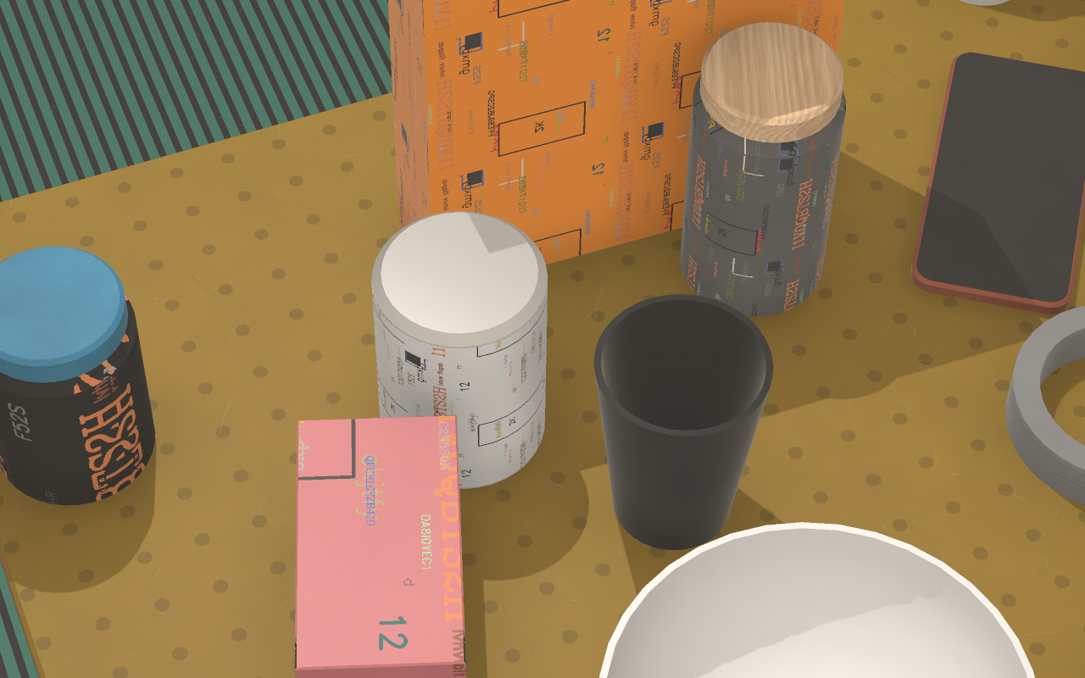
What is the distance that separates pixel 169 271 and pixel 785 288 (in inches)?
11.41

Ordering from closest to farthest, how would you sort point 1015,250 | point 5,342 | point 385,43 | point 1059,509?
point 5,342 → point 1059,509 → point 1015,250 → point 385,43

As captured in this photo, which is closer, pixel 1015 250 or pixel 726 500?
pixel 726 500

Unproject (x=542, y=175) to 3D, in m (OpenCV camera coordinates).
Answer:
(0.000, -0.075, 1.221)

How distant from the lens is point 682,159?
1248mm

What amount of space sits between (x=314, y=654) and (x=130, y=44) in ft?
5.16

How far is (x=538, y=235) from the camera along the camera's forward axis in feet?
4.11

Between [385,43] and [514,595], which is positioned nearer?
[514,595]

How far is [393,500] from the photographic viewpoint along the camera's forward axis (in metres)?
1.10

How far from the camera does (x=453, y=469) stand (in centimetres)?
110.7

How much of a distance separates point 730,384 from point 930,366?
12.9cm

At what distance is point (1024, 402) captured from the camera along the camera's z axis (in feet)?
3.92

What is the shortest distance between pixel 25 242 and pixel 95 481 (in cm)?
16.2

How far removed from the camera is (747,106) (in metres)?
1.15

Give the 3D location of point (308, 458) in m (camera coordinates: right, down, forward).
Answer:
(-0.097, 0.049, 1.109)

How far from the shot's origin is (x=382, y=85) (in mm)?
2513

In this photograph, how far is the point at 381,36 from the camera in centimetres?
255.2
